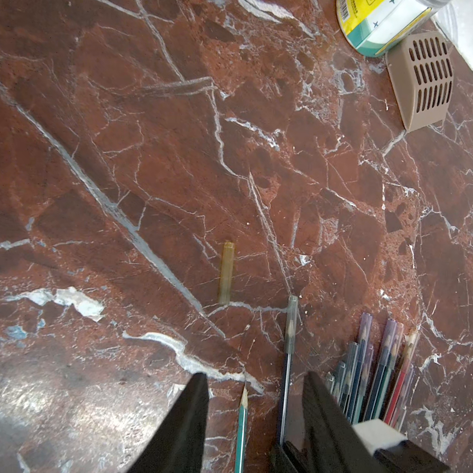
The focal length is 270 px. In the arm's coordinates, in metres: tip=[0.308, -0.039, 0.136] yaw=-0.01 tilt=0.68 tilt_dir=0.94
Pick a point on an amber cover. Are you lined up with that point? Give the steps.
Amber cover: at (226, 272)
Where the gripper would land if lowered straight down: (186, 315)
Offset right in the image ≈ 0.031 m
Offset up in the image ≈ 0.030 m
Image right, in the arm's axes = (cos(yaw), sin(yaw)) = (cos(-0.01), sin(-0.01)) = (1.000, -0.010)
Image up, in the arm's axes = (-sin(yaw), cos(yaw)) = (0.010, 1.000)
Move = offset right × image right + offset up × image up = 0.031 × (1.000, -0.010) + 0.030 × (0.010, 1.000) = (0.031, 0.030) m
Target = tip + move = (0.308, -0.039) + (0.031, 0.030) = (0.339, -0.009) m
Distance to move = √(0.031² + 0.030²) = 0.043 m
Lined up (within 0.02 m)? 0.043 ≥ 0.02, so no
